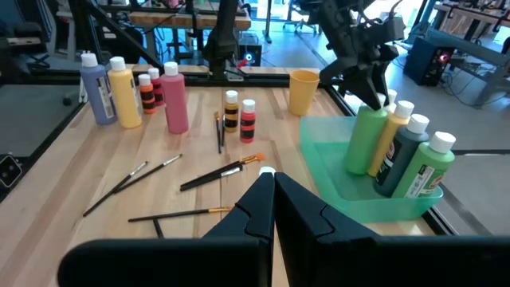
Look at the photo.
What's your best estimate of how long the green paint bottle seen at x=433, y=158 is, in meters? 0.113 meters
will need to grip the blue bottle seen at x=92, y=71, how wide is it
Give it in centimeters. 5.1 centimeters
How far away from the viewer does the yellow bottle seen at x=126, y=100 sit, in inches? 22.8 inches
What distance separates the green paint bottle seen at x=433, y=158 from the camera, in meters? 0.376 meters
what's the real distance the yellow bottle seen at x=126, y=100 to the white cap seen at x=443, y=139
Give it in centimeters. 60.6 centimeters
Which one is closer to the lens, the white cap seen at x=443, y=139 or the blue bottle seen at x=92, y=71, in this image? The white cap
